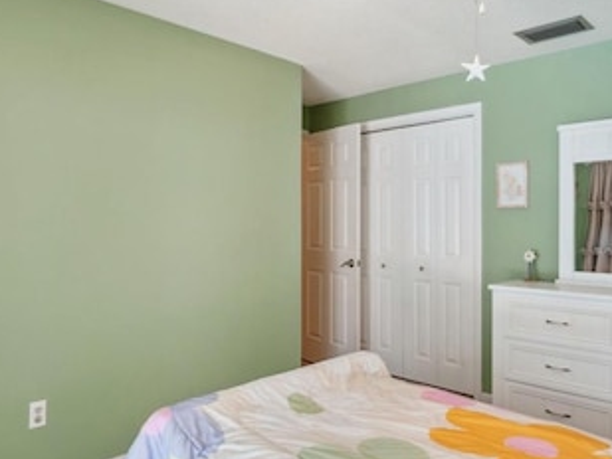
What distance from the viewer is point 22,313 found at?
219 centimetres

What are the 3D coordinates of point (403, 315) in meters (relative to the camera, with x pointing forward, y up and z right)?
(3.80, -0.66, 0.75)

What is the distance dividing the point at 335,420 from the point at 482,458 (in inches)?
18.2

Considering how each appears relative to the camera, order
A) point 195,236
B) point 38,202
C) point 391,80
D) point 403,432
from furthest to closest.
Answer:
point 391,80, point 195,236, point 38,202, point 403,432

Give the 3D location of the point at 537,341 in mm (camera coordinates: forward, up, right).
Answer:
(2725, -617, 1286)

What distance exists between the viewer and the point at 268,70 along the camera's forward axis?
3222 mm

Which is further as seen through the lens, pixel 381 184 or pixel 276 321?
pixel 381 184

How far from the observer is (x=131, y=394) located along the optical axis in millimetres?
2564

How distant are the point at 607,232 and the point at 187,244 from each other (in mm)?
2449

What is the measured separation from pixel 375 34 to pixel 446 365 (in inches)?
91.2

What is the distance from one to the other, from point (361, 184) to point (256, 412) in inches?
103

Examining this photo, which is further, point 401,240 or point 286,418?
point 401,240

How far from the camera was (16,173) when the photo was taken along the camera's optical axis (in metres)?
2.16

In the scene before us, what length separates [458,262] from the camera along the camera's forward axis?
3490 millimetres

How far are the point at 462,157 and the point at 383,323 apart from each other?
1434 mm

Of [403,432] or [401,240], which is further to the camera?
[401,240]

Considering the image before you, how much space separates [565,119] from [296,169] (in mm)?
1754

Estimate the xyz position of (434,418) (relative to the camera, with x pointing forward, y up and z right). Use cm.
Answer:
(167, -64, 44)

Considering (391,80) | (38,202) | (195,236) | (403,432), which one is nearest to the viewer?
(403,432)

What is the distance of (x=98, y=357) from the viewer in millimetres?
2437

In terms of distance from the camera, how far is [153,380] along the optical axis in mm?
2654

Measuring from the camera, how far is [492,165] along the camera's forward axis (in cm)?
332

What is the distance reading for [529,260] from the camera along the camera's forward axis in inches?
123
